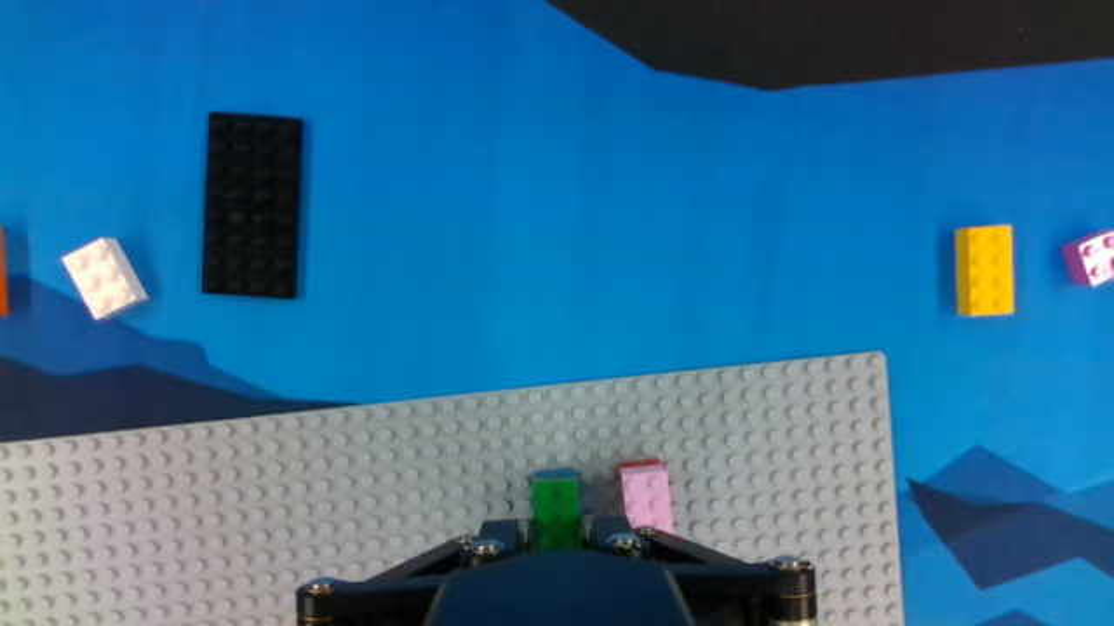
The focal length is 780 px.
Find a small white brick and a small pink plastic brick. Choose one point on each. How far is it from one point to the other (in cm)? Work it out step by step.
Small white brick: at (105, 277), depth ≈ 27.2 cm
Small pink plastic brick: at (644, 498), depth ≈ 27.9 cm
Offset in the image plane ≈ 20.2 cm
Depth offset = 27.9 - 27.2 = 0.7 cm
Total distance = √(offset in the image plane² + depth offset²) = √(20.2² + 0.7²) = 20.2 cm
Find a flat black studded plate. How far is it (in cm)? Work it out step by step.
Pixel: (256, 206)
Edges: (248, 295), (257, 114)
Apparent size = √((257 - 248)² + (295 - 114)²) = 181 px
Physical size ≈ 6.4 cm
Distance from the camera = focal length × physical size / apparent size = 780 × 6.4 / 181 = 27.6 cm
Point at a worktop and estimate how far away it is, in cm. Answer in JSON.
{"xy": [608, 207], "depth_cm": 29.0}
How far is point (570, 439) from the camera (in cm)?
29.2
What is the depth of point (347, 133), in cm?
28.4
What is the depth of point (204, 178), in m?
0.28
